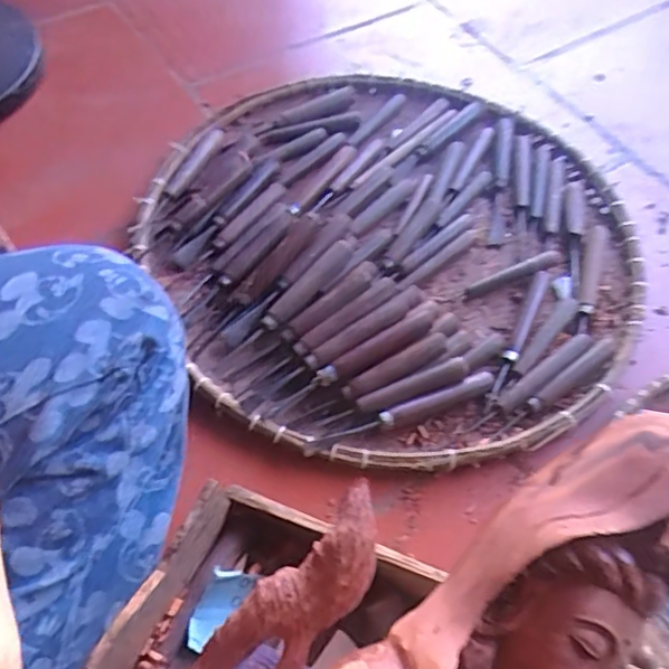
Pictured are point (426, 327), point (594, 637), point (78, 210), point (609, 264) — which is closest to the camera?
point (594, 637)

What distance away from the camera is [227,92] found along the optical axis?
0.793 metres

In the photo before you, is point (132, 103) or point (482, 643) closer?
point (482, 643)

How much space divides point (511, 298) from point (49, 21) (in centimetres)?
68.6

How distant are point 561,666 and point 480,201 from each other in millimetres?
563

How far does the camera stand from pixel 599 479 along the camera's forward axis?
0.227m

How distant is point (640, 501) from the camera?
21.5 cm

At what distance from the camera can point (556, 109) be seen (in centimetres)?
80.7

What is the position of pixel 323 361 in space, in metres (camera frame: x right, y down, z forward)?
(-0.009, 0.025, 0.566)

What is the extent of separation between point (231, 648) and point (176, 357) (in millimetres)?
238

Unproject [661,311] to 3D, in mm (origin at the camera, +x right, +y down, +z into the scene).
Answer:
(341, -24, 634)

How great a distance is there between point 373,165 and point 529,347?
28.6 cm

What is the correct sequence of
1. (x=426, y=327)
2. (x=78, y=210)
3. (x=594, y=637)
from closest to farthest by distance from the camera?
(x=594, y=637)
(x=426, y=327)
(x=78, y=210)

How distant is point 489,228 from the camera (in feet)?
2.260

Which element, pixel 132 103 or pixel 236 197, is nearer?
pixel 236 197

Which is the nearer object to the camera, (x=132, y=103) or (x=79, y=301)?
(x=79, y=301)

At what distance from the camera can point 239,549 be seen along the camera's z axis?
0.463 metres

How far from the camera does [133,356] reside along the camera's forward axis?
407 millimetres

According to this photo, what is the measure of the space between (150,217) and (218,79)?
24.0 cm

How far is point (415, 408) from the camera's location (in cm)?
56.7

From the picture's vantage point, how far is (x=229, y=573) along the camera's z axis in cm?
43.7

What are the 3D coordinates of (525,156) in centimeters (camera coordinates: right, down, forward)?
(22.5, -21.0, 73.3)

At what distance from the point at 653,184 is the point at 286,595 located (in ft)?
2.299
